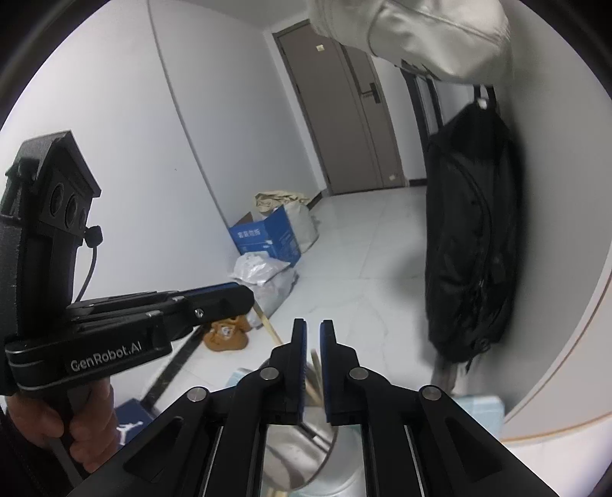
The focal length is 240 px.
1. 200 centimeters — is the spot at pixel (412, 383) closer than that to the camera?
Yes.
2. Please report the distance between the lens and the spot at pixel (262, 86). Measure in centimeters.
160.9 centimeters.
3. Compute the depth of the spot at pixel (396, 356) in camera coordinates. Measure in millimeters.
773 millimeters.
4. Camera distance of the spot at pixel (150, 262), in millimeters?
926 millimeters.
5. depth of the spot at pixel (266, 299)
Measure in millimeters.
1142 millimeters.
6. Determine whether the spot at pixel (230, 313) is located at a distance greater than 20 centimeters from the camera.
No.
